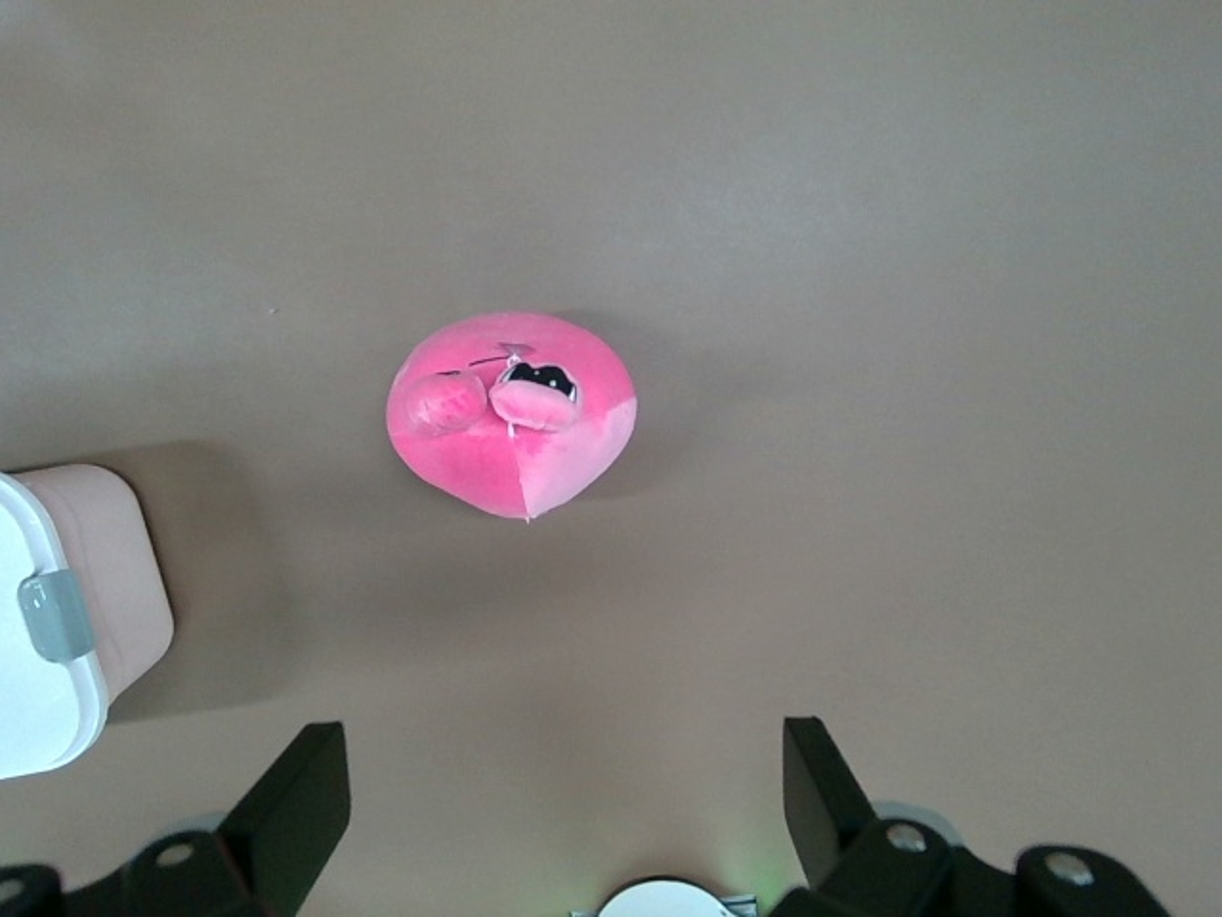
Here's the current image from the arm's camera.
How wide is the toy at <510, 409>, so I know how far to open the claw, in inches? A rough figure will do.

7

